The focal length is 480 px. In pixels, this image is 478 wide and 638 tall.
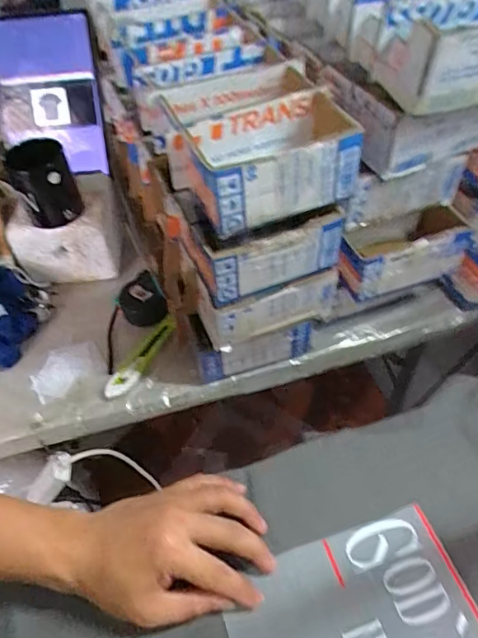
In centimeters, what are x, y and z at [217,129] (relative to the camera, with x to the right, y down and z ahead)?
(-2.2, -19.7, 50.0)

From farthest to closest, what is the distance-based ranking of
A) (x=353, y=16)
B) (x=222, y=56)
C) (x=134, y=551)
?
(x=222, y=56) → (x=353, y=16) → (x=134, y=551)

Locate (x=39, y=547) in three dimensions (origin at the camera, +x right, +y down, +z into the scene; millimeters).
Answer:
(-146, 167, 351)

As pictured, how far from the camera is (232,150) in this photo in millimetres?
518

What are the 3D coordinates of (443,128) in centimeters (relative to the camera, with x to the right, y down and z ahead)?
(22.5, -20.9, 52.8)

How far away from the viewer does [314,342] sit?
0.705 metres

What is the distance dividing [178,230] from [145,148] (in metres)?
0.146

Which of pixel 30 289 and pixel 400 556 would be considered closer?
pixel 400 556

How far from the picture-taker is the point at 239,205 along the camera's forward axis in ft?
1.501

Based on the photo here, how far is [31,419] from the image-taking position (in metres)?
0.643

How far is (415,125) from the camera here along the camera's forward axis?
507 millimetres

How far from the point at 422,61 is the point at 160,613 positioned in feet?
1.650

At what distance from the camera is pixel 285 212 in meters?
0.480

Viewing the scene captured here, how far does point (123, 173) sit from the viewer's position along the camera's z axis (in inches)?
34.29

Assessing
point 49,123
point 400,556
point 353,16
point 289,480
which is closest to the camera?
point 400,556

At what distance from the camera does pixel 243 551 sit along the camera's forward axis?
1.231 ft

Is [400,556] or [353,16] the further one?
[353,16]

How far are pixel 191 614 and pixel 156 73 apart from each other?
0.562 m

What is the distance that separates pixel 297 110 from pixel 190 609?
47.6 cm

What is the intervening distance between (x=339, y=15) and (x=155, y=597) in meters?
0.598

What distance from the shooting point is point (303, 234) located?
501 millimetres

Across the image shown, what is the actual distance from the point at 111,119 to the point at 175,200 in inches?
15.03

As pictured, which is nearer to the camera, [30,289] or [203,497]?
[203,497]
